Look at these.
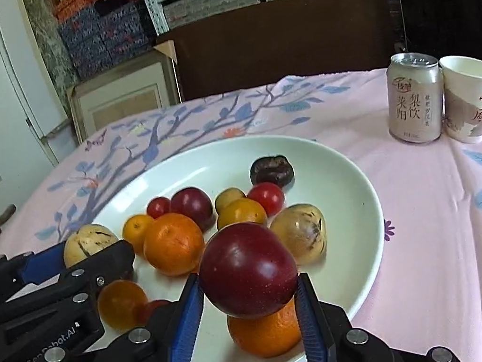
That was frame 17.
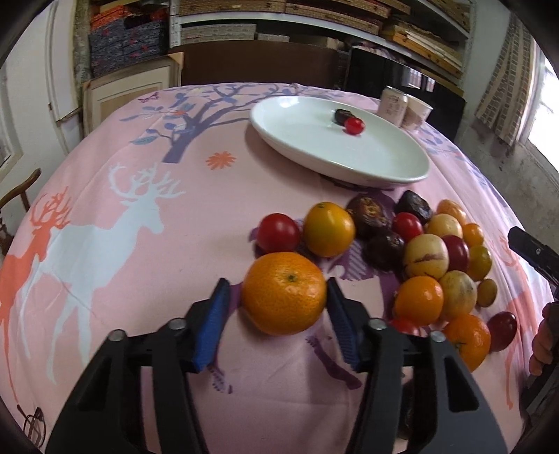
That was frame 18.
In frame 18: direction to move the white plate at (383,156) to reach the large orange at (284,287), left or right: left
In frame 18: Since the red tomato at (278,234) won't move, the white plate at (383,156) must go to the left in the image to meet it.
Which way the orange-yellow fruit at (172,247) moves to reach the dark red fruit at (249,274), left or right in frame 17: right.
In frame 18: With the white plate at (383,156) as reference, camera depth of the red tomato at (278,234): closer.
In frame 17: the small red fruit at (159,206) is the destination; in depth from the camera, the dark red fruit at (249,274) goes farther
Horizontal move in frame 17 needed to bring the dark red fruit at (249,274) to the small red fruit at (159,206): left.
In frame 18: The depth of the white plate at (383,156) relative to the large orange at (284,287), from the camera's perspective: farther.
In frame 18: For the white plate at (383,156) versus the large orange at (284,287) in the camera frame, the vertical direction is up.
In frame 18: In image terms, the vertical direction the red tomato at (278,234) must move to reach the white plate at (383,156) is up.
